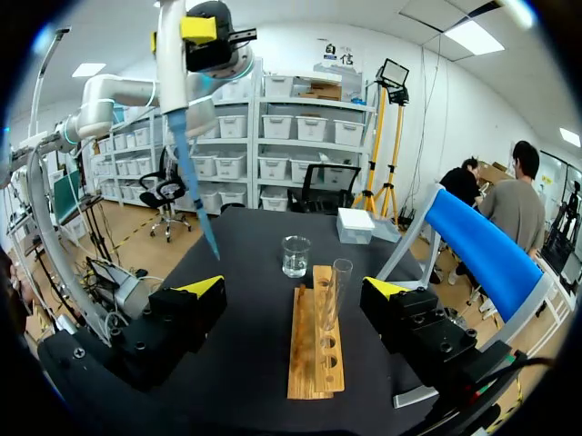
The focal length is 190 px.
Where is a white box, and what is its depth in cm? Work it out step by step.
Pixel: (310, 126)
Edges: (298, 127), (325, 130)
Apparent span = sqrt((325 - 298)**2 + (130 - 127)**2) = 27 px
Real span ~ 24.6 cm
Distance = focal length * real span / apparent span = 190 * 24.6 / 27 = 173.1 cm
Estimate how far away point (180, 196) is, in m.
1.736
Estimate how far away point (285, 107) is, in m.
1.954
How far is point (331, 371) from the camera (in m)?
0.173
